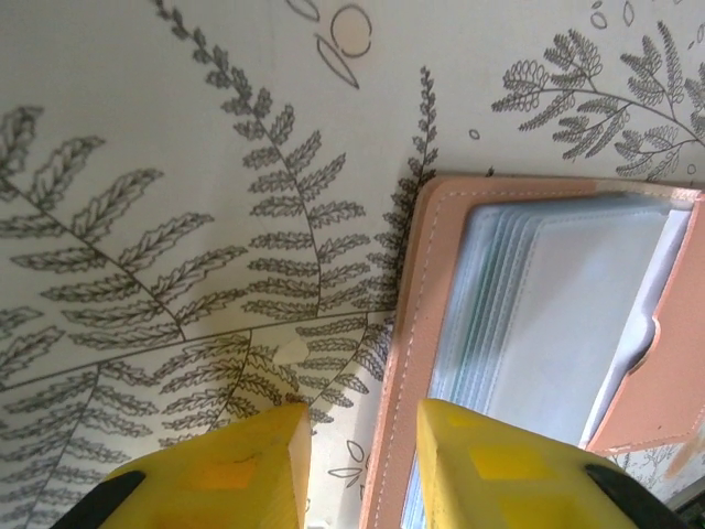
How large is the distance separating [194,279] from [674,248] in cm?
13.6

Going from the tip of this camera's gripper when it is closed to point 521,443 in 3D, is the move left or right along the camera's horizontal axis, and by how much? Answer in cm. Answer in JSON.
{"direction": "right", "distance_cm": 2.6}

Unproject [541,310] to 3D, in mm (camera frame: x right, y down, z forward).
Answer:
(43, 10, 99)

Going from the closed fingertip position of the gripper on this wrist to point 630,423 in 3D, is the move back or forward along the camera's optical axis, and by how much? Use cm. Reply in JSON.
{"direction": "forward", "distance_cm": 6.5}

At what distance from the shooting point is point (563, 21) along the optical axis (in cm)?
8.8

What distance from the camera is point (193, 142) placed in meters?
0.061

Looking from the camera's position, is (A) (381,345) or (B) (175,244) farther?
(A) (381,345)

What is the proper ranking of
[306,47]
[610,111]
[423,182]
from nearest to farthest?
1. [306,47]
2. [423,182]
3. [610,111]

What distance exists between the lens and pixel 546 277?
0.312 feet

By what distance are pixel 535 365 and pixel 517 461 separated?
0.041 meters

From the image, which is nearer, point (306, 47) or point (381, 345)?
point (306, 47)

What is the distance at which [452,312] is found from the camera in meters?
0.093

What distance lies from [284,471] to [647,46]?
125 mm

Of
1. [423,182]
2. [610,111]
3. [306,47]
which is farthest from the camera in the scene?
[610,111]

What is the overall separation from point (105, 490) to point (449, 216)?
7.3 centimetres

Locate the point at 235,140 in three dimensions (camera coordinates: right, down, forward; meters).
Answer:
(-0.018, -0.019, 0.064)

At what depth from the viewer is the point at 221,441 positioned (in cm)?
7.4

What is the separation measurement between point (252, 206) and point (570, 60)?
76 mm

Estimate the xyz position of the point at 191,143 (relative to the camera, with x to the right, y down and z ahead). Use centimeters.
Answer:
(-2.4, -1.7, 6.1)

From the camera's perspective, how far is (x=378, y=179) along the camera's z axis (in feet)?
0.262

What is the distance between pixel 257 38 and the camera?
6.0cm

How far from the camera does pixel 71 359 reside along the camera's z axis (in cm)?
6.4

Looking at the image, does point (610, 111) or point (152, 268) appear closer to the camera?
point (152, 268)

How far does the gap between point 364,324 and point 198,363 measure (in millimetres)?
34

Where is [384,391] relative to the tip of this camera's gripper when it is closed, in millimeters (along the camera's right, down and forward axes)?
(5, -4, 9)

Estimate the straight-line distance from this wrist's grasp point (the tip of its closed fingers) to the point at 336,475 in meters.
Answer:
0.025

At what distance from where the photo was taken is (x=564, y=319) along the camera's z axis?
4.11 inches
